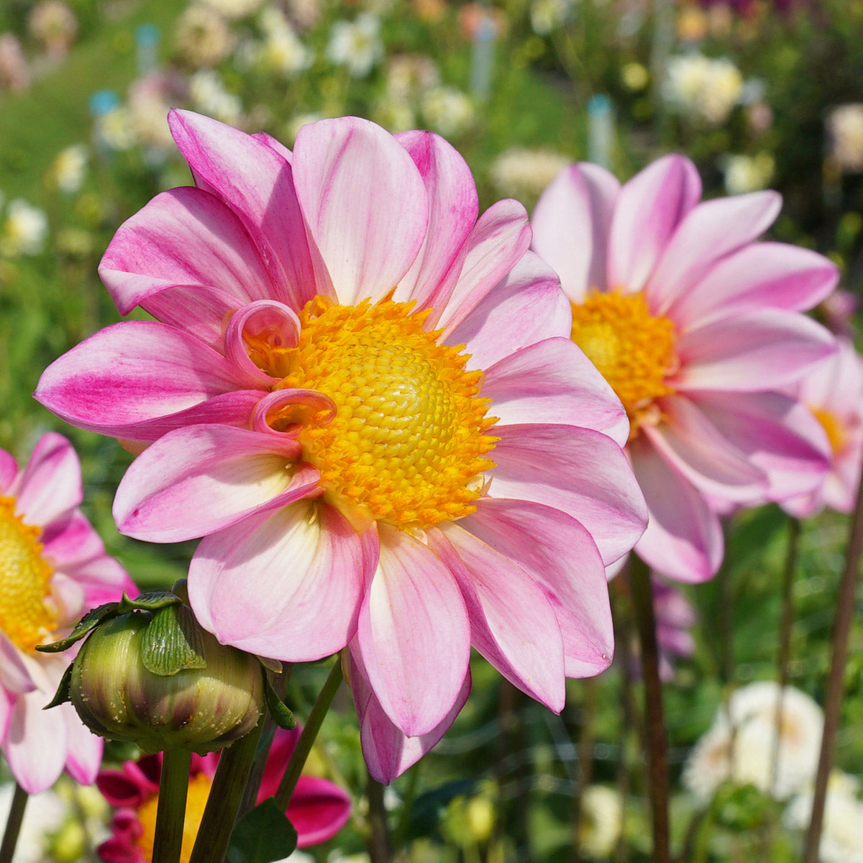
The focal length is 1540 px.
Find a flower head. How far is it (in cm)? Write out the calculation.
Position in the image: (359, 423)
Edges: (172, 117), (556, 708)
Size in the image = sqrt((556 - 172)^2 + (708 - 117)^2) = 705 px
Actual size ≈ 11.1 cm
Distance from the camera = focal length * actual size / size in the image = 1540 * 11.1 / 705 = 24.2 cm
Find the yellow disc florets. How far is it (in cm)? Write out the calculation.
Position in the image: (387, 413)
Edges: (316, 298), (453, 518)
Size in the image = sqrt((453 - 316)^2 + (518 - 298)^2) = 259 px
Actual size ≈ 4.2 cm
Distance from the camera = focal length * actual size / size in the image = 1540 * 4.2 / 259 = 25.0 cm
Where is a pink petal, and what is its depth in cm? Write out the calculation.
Position in the image: (135, 378)
Edges: (37, 390), (239, 370)
Size in the image = sqrt((239 - 37)^2 + (390 - 370)^2) = 203 px
Actual size ≈ 2.9 cm
Distance from the camera = focal length * actual size / size in the image = 1540 * 2.9 / 203 = 22.0 cm
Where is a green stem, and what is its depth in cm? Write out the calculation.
Position in the image: (308, 736)
Edges: (279, 805), (341, 660)
Size in the image = sqrt((341 - 279)^2 + (805 - 660)^2) = 158 px
Actual size ≈ 2.4 cm
Distance from the camera = focal length * actual size / size in the image = 1540 * 2.4 / 158 = 23.4 cm
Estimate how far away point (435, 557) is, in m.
0.242
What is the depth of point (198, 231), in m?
0.240
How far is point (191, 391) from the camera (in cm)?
23.3
